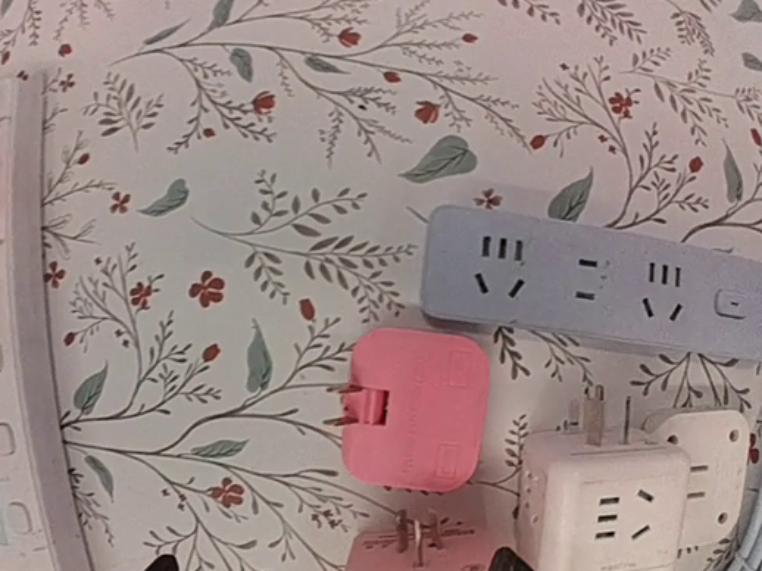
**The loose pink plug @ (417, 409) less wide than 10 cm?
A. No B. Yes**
B

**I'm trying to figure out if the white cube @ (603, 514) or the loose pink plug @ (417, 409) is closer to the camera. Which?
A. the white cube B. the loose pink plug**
A

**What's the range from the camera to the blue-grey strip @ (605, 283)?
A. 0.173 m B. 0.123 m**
A

